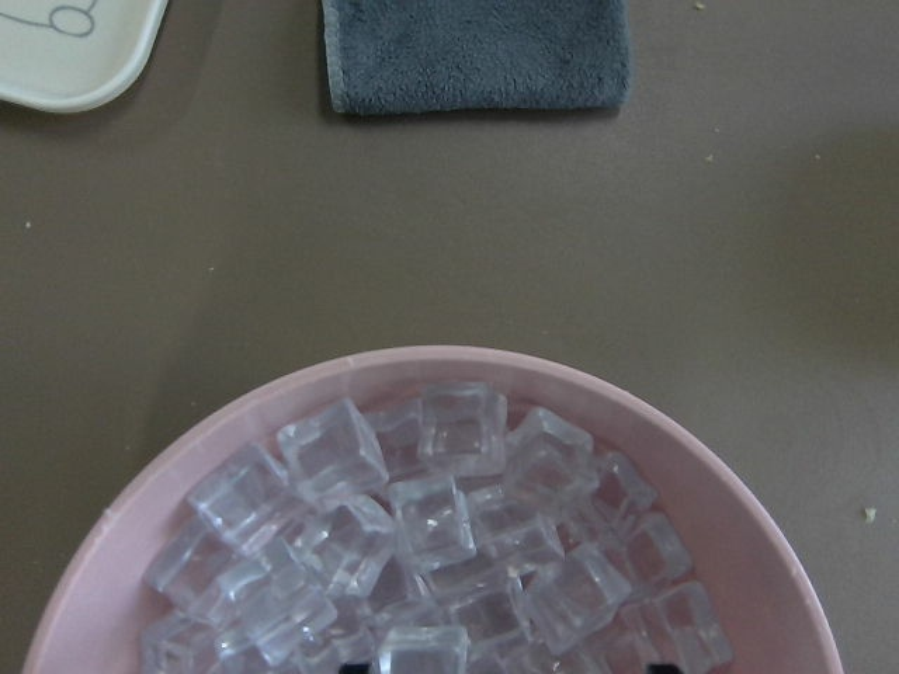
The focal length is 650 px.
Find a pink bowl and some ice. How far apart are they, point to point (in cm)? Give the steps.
Pink bowl: pixel (753, 576), depth ≈ 17.3 cm
Ice: pixel (464, 414), depth ≈ 19.1 cm
Difference in the image plane ≈ 8.7 cm
Depth difference = 19.1 - 17.3 = 1.8 cm
Distance = √(difference in the image plane² + depth difference²) = √(8.7² + 1.8²) = 8.9 cm
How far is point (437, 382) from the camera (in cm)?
18.8
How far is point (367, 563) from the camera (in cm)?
19.6
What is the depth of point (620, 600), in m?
0.198
